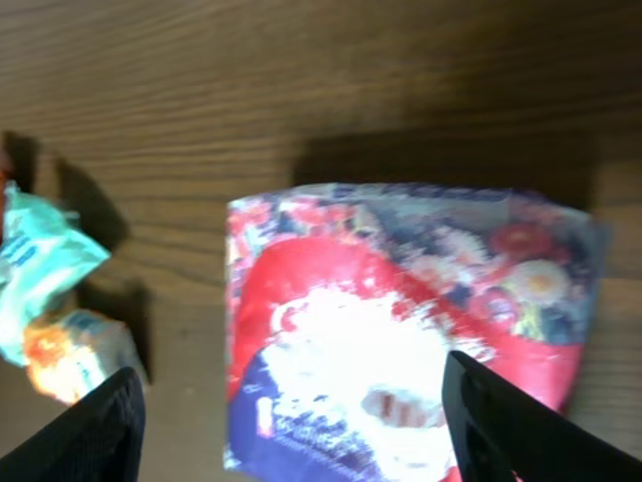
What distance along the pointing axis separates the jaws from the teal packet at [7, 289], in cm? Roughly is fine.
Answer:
Something like 16 cm.
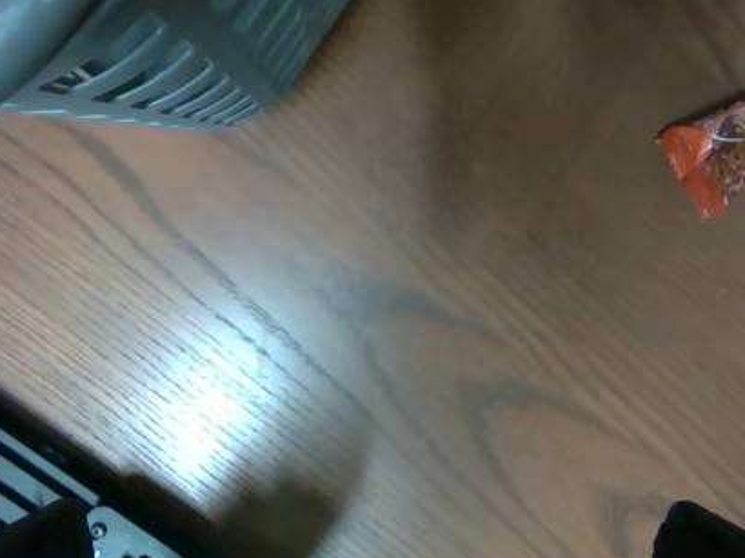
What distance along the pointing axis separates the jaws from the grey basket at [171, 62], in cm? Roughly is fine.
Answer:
Something like 9 cm.
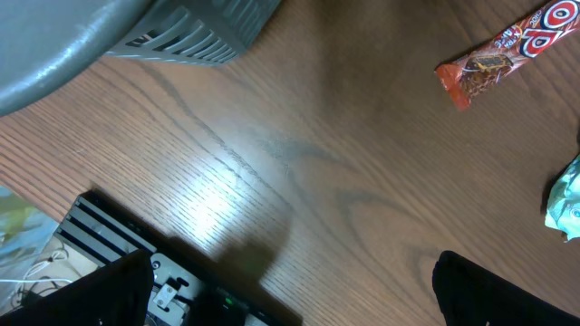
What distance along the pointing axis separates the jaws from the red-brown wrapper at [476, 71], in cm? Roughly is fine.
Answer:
Something like 24 cm.
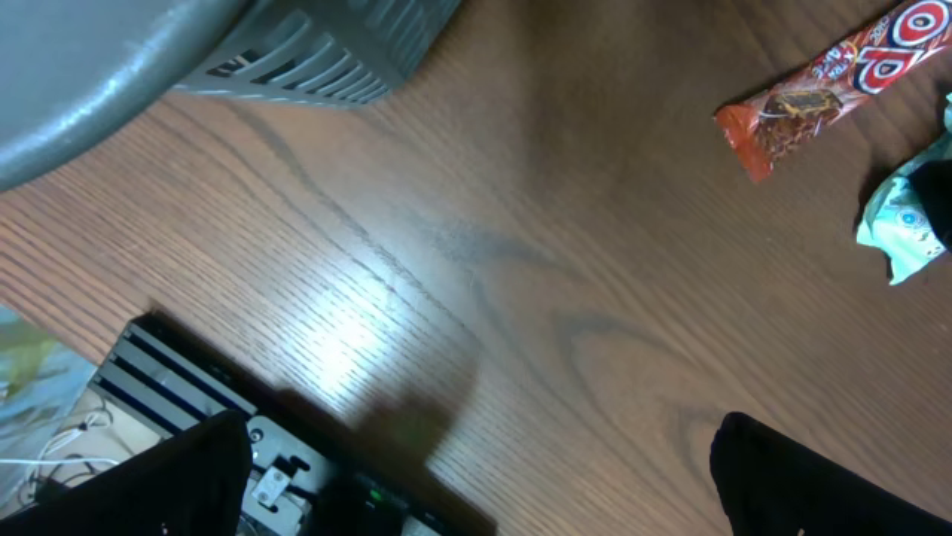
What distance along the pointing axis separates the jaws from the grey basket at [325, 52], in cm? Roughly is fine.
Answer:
Something like 9 cm.
